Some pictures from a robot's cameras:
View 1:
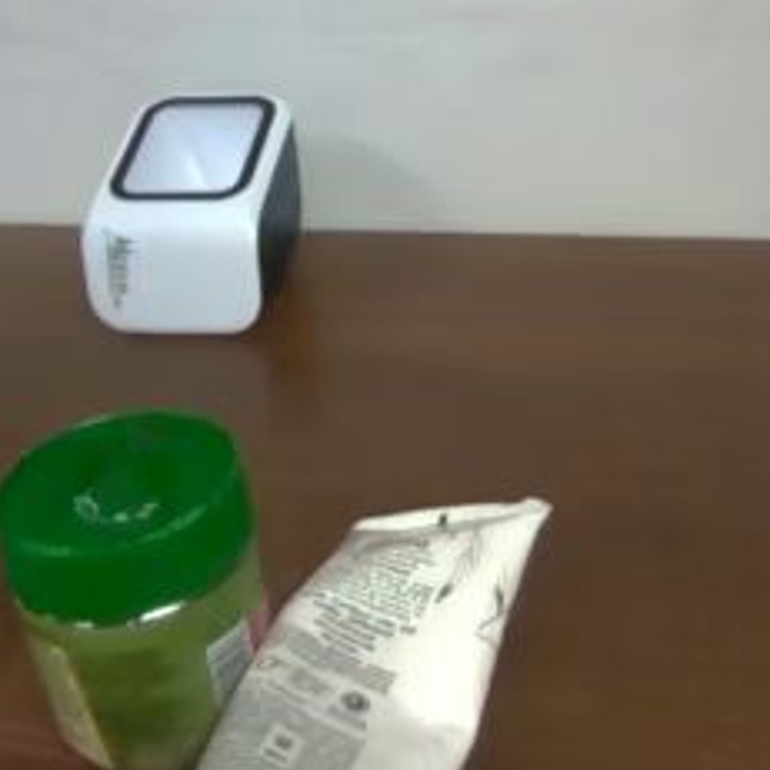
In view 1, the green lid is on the left.
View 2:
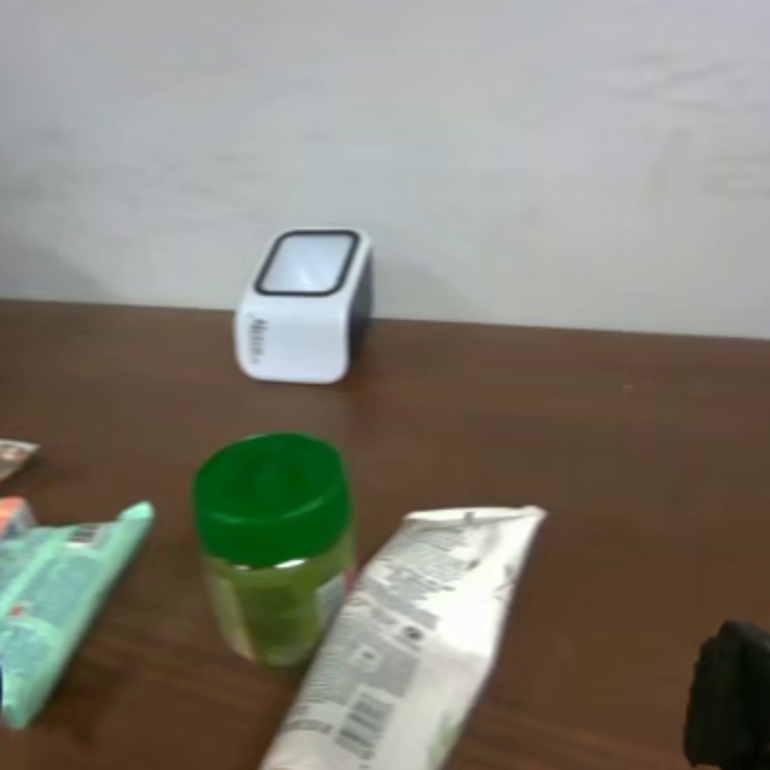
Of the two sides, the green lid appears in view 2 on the left.
